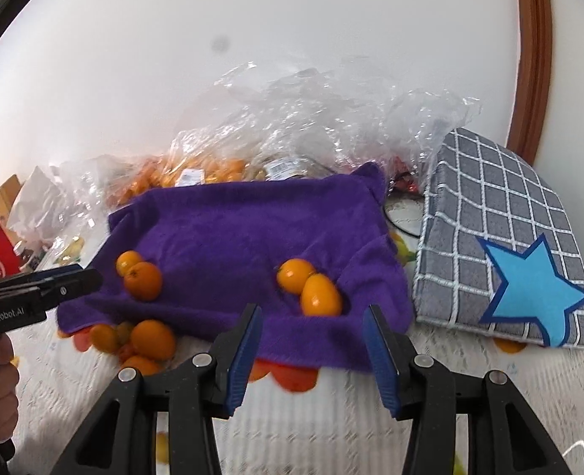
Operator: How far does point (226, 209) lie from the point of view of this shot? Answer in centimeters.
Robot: The depth is 35.5 cm.
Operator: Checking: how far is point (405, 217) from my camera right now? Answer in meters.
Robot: Point (405, 217) sits about 0.314 m away.
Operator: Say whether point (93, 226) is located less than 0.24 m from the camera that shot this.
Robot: no
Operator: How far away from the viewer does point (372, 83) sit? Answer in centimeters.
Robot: The camera is 25.4 cm from point (372, 83).
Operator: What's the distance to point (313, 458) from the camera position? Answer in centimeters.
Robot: It's about 12.9 cm away.
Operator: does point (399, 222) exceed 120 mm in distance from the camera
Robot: yes
